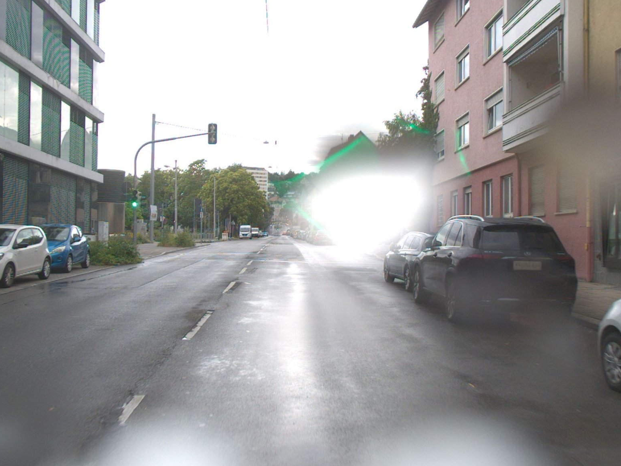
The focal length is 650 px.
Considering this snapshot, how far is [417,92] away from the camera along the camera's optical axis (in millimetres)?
35291

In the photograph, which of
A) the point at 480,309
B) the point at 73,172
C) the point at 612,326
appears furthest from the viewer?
the point at 73,172

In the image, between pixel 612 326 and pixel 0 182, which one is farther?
pixel 0 182

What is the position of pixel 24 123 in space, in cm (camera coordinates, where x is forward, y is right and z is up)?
(2846, -1266, 463)

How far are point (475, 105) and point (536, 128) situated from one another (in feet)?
19.0

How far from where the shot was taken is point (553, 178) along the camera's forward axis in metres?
19.5

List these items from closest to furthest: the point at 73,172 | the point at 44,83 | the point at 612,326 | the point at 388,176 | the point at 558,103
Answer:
1. the point at 612,326
2. the point at 558,103
3. the point at 44,83
4. the point at 73,172
5. the point at 388,176

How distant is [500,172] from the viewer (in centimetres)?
2431

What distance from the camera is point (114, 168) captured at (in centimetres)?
4941

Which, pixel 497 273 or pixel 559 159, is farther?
pixel 559 159

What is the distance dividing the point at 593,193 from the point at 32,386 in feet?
49.0

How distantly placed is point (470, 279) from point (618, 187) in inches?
282

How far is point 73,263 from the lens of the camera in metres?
21.2

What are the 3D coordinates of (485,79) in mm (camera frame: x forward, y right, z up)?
(25874, 6922, 5782)

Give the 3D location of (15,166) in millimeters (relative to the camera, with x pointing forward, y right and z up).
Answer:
(27541, -12635, 2707)

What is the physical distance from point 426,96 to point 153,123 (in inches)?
1026

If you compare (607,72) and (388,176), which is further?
(388,176)

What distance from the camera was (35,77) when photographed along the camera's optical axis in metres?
29.2

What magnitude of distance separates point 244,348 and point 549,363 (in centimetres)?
371

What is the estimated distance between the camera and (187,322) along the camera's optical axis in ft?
33.6

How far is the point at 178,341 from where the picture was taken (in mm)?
8638

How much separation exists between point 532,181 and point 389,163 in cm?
4243

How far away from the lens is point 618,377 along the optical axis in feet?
21.8
